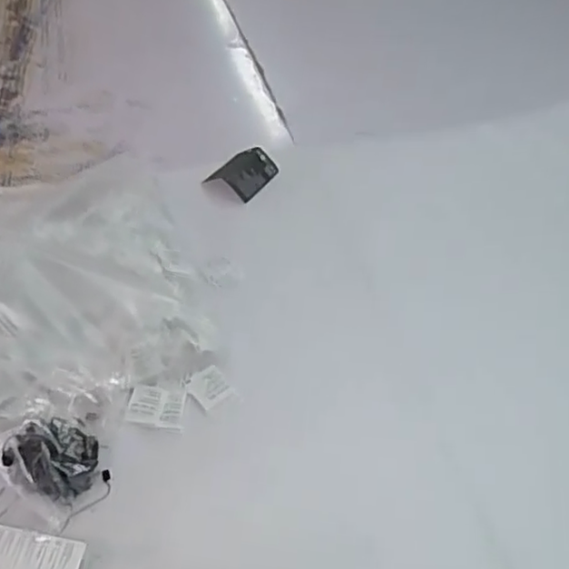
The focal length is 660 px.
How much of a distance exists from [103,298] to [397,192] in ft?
1.45

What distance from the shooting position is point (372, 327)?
0.77 metres

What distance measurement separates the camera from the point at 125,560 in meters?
0.57

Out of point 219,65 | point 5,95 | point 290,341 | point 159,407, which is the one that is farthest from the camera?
point 219,65

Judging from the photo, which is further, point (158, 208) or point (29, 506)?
point (158, 208)

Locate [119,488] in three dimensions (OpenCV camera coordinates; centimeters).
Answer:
(-15.3, 18.9, 61.0)

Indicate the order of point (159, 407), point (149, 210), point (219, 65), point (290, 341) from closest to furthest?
point (159, 407), point (290, 341), point (149, 210), point (219, 65)

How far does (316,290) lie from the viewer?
0.80m

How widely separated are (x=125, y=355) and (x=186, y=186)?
1.044ft

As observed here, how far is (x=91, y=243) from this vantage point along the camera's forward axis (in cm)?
75.3

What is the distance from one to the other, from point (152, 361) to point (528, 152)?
0.61m

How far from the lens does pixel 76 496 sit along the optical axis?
0.59 m

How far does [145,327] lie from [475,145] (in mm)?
579

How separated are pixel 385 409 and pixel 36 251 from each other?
0.41 m

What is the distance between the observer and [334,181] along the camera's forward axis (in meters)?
0.96

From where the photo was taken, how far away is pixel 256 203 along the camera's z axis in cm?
90.8

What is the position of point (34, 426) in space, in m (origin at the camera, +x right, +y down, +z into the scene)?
(-0.233, 0.132, 0.605)

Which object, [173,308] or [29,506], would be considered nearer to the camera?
[29,506]

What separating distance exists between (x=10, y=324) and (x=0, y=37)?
2.981ft

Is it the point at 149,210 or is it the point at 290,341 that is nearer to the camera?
the point at 290,341

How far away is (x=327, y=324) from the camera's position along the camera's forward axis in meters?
0.77

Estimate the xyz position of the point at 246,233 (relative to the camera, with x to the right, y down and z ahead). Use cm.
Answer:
(-5.0, -6.7, 85.8)

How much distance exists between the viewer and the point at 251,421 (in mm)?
674
